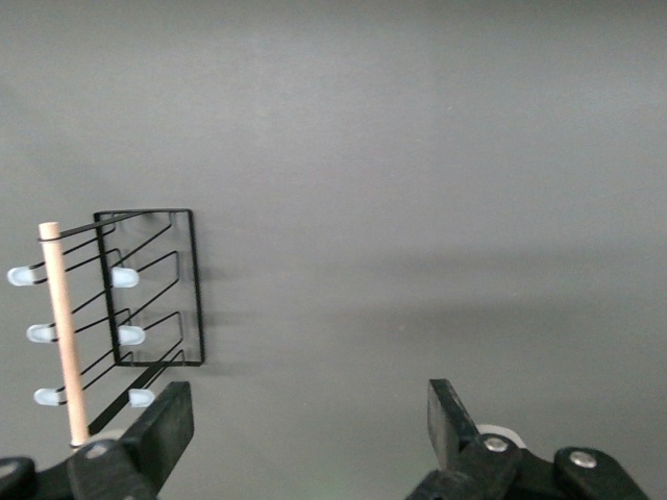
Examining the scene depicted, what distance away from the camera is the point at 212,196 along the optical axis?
53.0 centimetres

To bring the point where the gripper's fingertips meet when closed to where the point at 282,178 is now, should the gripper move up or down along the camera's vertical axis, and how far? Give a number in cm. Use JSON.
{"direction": "up", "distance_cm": 16.0}

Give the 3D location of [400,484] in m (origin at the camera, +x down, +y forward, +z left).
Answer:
(0.349, 0.607, -0.097)

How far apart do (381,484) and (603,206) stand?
0.501 metres

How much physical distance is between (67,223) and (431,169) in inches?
19.51

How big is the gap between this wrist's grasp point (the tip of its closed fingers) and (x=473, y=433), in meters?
0.071

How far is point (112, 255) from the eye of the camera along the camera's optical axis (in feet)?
1.823

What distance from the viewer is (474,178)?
506 millimetres

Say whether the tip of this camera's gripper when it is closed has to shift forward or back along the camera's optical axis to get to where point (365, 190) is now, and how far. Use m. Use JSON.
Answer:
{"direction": "forward", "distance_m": 0.353}

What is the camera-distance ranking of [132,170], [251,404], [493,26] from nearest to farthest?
[493,26]
[132,170]
[251,404]

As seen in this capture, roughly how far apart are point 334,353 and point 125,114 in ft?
1.377

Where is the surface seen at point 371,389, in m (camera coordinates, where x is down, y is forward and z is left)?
(0.192, 0.576, -0.050)

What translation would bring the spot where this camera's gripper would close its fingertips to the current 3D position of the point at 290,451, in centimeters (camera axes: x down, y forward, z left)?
(23.5, 44.2, 6.0)

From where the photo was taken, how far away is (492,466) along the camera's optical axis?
0.096 metres

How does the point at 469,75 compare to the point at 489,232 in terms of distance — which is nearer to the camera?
the point at 469,75

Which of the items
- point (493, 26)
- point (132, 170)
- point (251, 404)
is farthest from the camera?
point (251, 404)

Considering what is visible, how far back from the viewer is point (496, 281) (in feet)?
1.747

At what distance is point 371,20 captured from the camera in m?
0.474

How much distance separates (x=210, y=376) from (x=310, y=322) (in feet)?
0.566

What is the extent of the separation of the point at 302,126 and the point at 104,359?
0.443 meters

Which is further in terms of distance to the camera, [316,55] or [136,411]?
[136,411]

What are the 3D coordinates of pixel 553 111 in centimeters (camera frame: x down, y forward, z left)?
(-17.2, 48.4, -26.2)

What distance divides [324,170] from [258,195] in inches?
3.61

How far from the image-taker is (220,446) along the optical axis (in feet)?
2.005

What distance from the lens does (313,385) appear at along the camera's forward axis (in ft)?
1.904

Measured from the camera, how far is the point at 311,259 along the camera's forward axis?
541 mm
